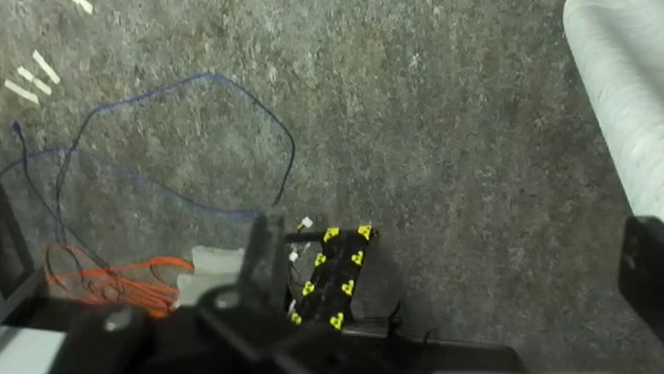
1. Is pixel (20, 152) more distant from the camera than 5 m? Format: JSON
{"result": false}
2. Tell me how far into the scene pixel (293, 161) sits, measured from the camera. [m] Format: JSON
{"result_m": 1.82}
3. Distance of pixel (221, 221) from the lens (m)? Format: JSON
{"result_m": 2.03}
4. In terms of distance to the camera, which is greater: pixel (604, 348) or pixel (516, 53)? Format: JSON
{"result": "pixel (604, 348)"}
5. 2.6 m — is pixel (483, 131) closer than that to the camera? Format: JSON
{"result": true}
